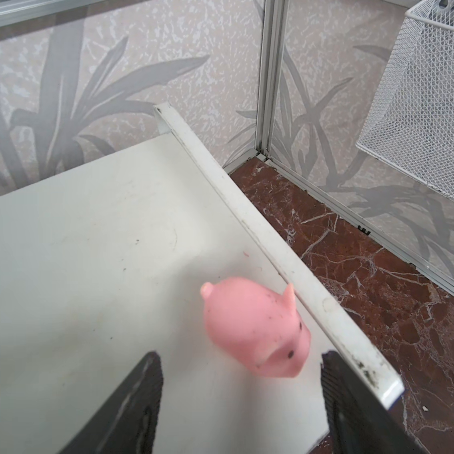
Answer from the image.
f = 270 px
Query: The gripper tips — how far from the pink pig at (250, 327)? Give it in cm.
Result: 1.3 centimetres
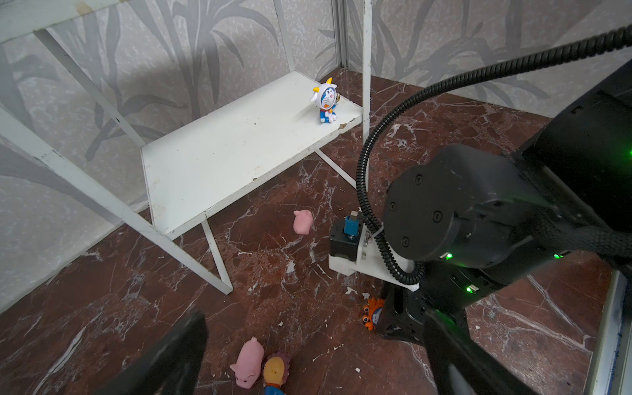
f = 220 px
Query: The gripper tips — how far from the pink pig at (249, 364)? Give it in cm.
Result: 24.3 centimetres
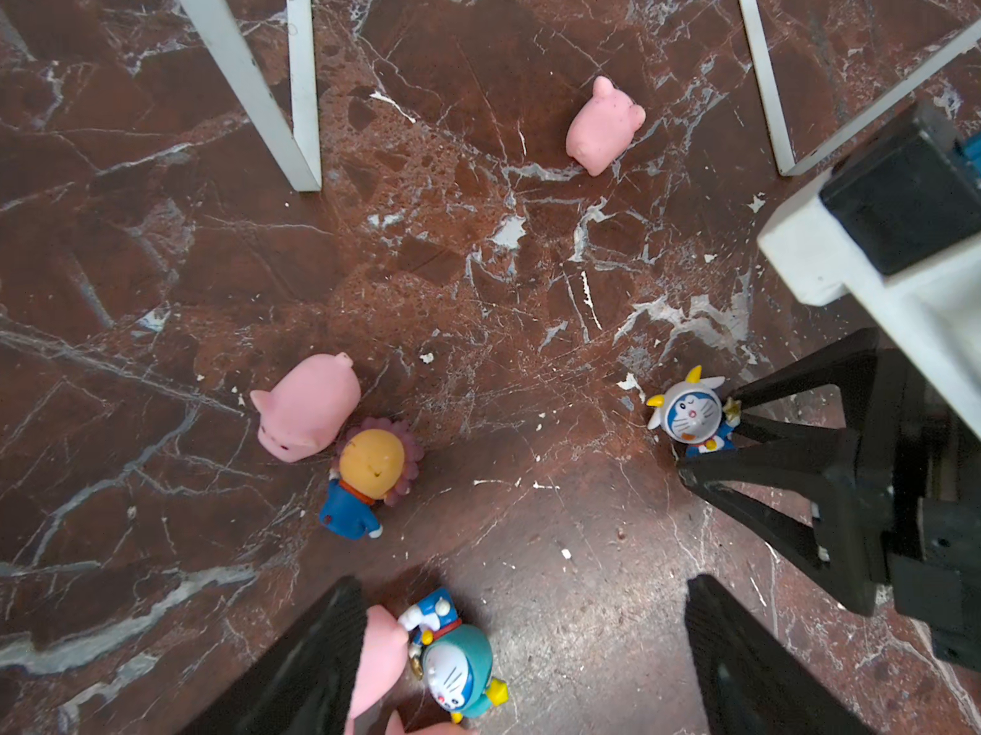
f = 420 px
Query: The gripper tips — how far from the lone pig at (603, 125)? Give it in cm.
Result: 21.5 centimetres
